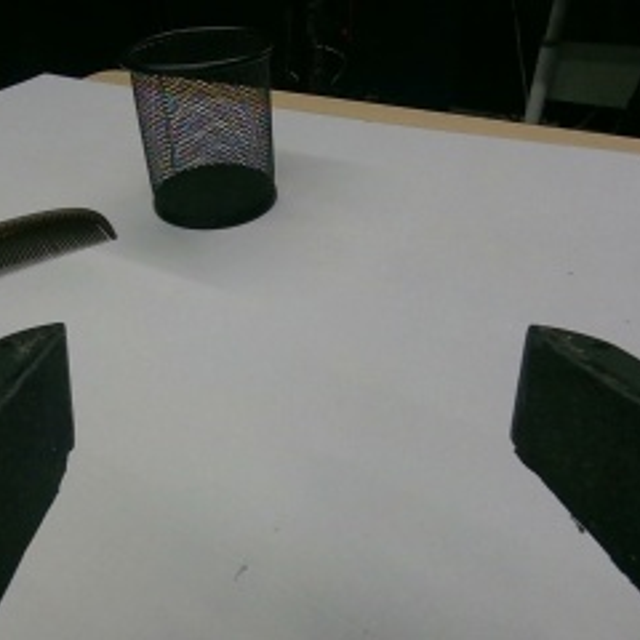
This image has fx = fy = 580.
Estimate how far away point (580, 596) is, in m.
0.174
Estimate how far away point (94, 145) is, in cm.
48.3
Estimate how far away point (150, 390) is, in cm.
25.6
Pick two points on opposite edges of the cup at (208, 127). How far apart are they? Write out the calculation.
Actual size ≈ 7.7 cm
Opposite edges: (139, 130), (270, 125)
Apparent size = √((270 − 139)² + (130 − 125)²) = 131 px
